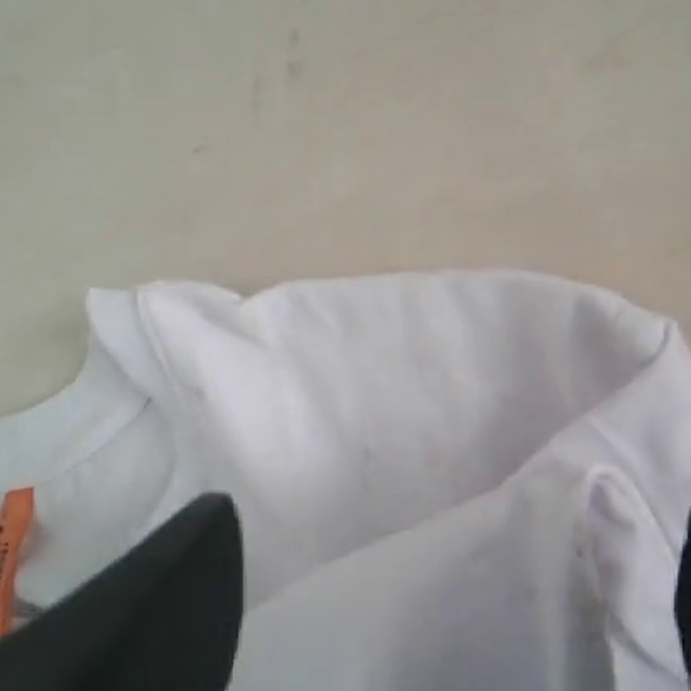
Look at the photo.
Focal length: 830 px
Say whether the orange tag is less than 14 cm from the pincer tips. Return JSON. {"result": false}
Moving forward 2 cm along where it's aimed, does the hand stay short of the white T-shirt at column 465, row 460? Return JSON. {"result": true}
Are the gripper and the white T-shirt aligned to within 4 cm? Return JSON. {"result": true}
